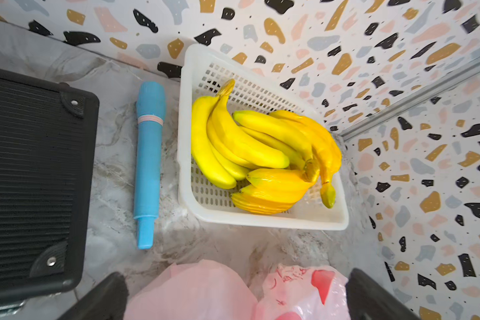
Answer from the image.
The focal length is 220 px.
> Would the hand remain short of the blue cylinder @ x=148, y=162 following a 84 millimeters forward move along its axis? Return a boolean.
True
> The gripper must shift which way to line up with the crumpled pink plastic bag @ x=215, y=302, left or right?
left
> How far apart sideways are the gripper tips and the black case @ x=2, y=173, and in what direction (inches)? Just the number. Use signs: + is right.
-8
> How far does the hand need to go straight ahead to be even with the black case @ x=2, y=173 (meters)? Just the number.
0.11
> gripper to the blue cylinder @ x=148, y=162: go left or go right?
left
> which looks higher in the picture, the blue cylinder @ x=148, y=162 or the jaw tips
The blue cylinder @ x=148, y=162
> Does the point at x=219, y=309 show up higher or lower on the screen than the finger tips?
Lower
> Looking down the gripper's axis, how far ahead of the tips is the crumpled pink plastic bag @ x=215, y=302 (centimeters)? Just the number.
9
